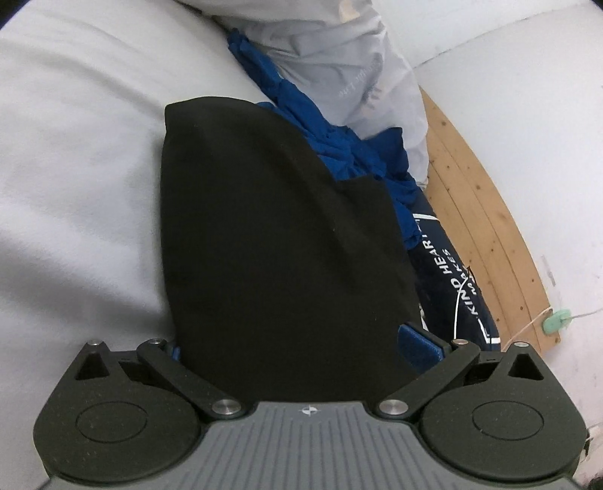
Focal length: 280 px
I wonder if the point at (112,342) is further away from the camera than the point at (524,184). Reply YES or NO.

NO.

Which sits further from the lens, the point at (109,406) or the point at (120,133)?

point at (120,133)

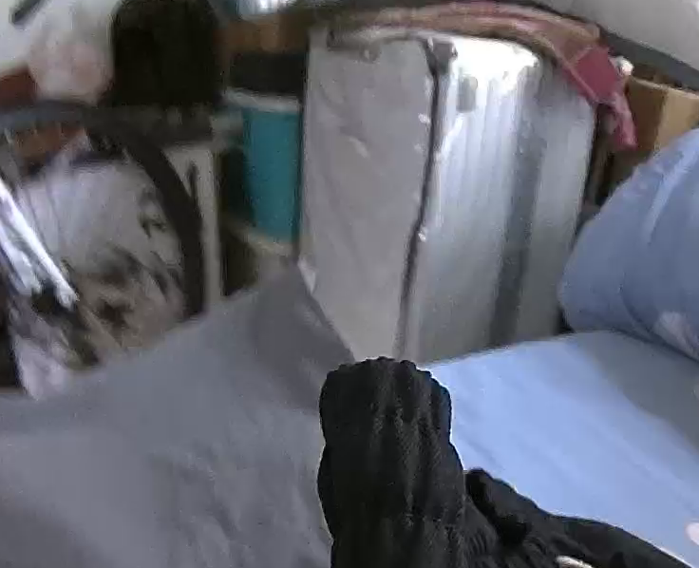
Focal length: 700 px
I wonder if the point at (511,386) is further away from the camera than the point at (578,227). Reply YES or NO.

NO.

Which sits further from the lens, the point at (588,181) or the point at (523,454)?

point at (588,181)

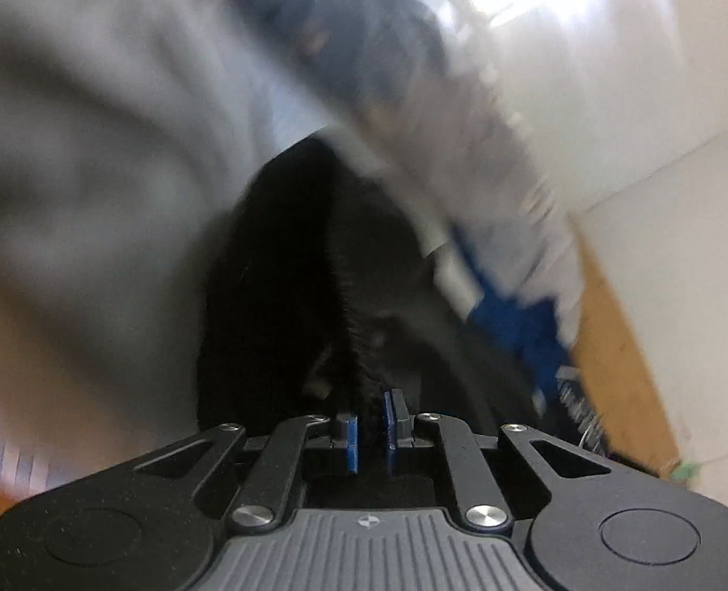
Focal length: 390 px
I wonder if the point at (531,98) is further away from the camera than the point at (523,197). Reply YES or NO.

YES.

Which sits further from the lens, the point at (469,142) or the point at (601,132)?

point at (601,132)

